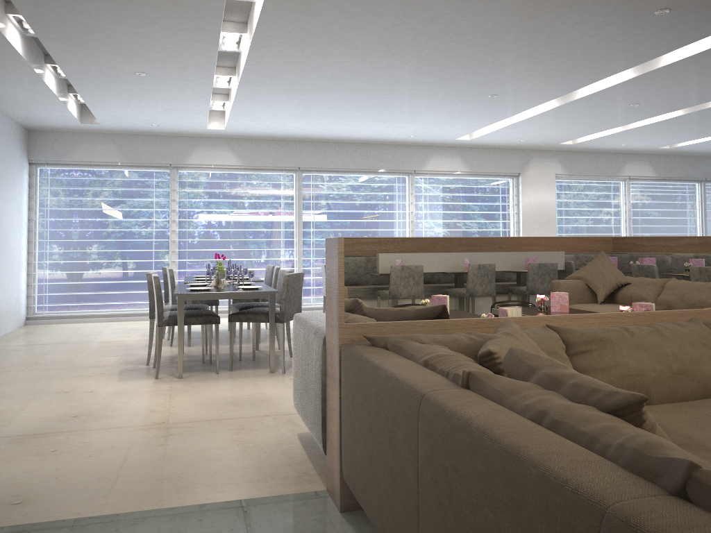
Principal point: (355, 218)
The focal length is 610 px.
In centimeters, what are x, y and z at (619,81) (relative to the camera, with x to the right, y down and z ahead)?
(250, -129, 581)

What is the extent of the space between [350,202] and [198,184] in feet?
7.27

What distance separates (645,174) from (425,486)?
33.6ft

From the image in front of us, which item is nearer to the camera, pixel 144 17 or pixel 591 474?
pixel 591 474

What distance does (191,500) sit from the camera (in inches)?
93.2

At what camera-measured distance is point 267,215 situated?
8848 millimetres

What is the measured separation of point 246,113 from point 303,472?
5.06 m

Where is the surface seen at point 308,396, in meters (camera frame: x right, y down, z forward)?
(-0.21, 0.80, 2.74)

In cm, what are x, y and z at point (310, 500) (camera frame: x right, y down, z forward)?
(-17, 108, 236)

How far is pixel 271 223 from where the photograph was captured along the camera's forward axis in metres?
8.85

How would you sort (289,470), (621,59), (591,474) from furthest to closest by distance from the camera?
(621,59), (289,470), (591,474)

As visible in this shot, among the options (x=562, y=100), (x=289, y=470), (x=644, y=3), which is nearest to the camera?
(x=289, y=470)

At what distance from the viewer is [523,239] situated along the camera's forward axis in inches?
98.3

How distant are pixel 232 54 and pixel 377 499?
4688 millimetres

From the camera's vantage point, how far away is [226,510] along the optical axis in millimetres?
2272

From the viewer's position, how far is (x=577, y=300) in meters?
2.55

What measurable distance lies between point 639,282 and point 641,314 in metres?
0.13

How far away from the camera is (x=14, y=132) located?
24.0 ft

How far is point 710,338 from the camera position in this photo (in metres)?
2.38

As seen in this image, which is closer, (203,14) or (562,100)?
(203,14)

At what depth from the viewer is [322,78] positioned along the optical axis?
220 inches

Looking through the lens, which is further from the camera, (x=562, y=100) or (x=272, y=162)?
(x=272, y=162)

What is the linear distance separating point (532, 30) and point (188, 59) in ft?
8.82
